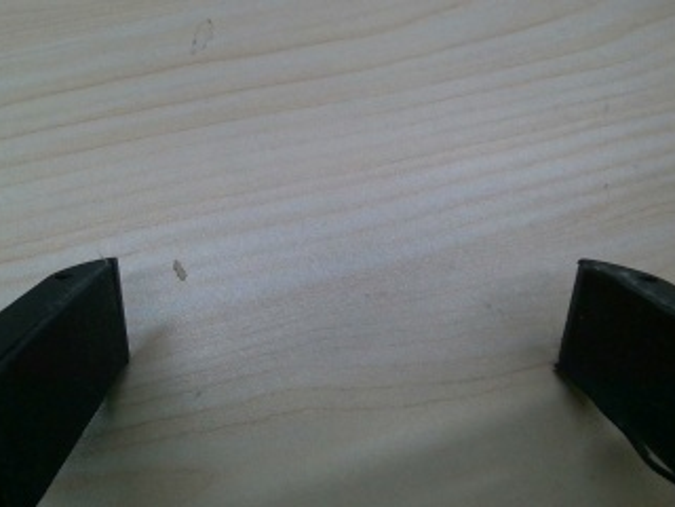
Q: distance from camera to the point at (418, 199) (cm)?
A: Approximately 11.8 centimetres.
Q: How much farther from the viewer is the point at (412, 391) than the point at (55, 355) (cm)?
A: 3.4 centimetres, approximately.
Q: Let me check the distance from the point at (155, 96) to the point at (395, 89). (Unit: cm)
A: That's roughly 7.0 centimetres.
